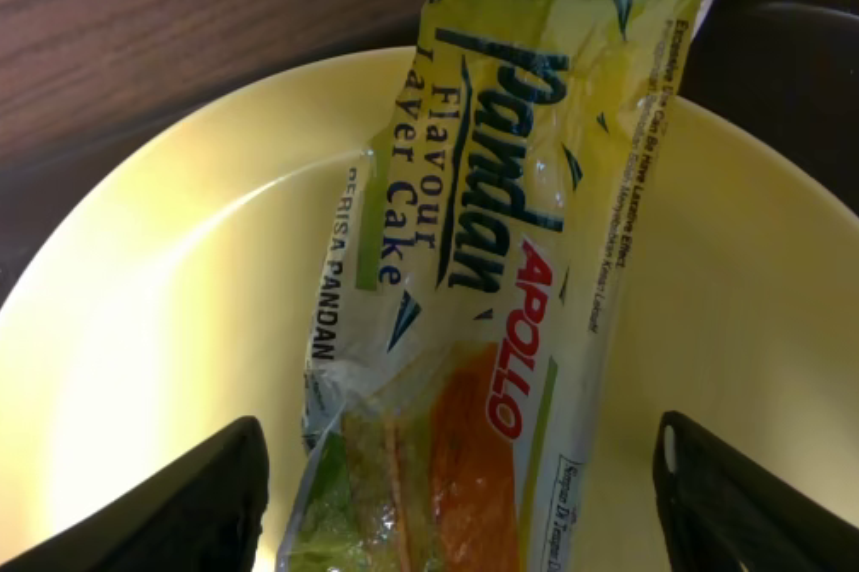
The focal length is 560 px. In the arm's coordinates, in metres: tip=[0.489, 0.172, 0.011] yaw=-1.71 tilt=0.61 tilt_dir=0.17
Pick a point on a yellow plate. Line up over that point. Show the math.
Yellow plate: at (789, 341)
Spot straight below the gripper: (448, 465)
Gap right in the image ≈ 0.058 m
Gap up in the image ≈ 0.022 m
Image right, in the arm's axes = (cos(yaw), sin(yaw)) = (cos(-1.71), sin(-1.71)) = (-0.139, -0.990)
Image up, in the arm's axes = (-sin(yaw), cos(yaw)) = (0.990, -0.139)
Move = gap right × image right + gap up × image up = 0.058 × (-0.139, -0.990) + 0.022 × (0.990, -0.139) = (0.014, -0.060) m
Goal = tip + move = (0.489, 0.172) + (0.014, -0.060) = (0.503, 0.112) m
Distance to move = √(0.014² + (-0.060)²) = 0.062 m
Lined up already (within 0.02 m)? 0.062 ≥ 0.02, so no
